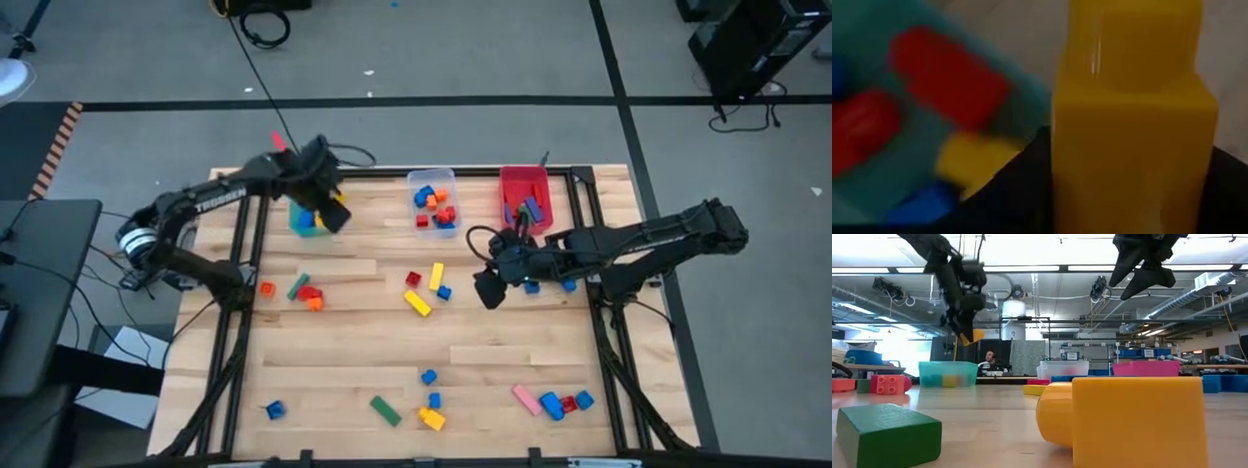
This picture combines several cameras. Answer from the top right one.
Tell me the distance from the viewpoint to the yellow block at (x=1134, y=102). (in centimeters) 7.5 cm.
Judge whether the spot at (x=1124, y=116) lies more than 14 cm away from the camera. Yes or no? No.
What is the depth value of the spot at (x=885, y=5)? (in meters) 0.218 m.
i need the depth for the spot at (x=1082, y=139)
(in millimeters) 79 mm.
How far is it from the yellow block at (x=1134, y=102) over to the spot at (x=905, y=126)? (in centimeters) 17.5 cm.
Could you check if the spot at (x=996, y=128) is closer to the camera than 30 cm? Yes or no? Yes.
